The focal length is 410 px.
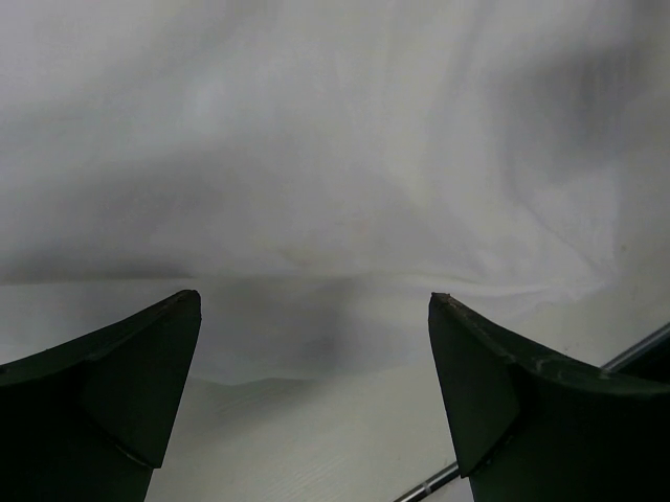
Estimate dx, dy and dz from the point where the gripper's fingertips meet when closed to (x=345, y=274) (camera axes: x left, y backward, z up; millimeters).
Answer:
(-15, -65, 7)

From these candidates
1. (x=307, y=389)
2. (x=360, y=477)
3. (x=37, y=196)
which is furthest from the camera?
(x=360, y=477)

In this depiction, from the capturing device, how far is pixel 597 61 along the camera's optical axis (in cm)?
24.1

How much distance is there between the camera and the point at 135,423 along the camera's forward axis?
0.335ft

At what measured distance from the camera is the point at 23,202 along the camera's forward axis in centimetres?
14.7

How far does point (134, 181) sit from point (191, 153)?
25 millimetres

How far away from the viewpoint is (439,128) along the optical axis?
0.689ft

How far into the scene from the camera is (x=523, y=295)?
279mm

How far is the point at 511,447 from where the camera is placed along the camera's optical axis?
82 mm

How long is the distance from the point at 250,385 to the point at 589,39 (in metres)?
0.271

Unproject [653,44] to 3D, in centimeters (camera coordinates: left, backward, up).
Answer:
(-20.6, -25.7, 13.3)

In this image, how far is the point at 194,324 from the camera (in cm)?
14.6

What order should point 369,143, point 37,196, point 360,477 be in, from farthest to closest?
point 360,477, point 369,143, point 37,196

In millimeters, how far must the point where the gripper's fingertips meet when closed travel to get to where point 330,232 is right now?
61

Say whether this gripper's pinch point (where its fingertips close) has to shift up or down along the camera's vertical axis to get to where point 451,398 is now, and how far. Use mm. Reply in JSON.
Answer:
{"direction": "down", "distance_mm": 26}

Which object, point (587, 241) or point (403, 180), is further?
point (587, 241)

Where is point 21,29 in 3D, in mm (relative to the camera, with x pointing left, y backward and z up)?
(100, -133, 74)

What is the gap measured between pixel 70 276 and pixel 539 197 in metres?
0.257

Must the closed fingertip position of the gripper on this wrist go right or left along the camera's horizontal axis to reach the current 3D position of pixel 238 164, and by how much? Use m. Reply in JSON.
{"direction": "left", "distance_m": 0.032}

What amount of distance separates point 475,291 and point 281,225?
0.138m

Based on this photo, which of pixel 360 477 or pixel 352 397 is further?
pixel 360 477

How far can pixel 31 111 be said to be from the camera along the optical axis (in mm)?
140

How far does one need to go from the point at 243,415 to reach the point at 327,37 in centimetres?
18.7

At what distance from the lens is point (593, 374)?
0.074 meters

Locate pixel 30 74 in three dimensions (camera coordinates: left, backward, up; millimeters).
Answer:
(100, -137, 61)

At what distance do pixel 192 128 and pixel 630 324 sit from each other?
384 mm

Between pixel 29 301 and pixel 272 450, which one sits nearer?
pixel 29 301
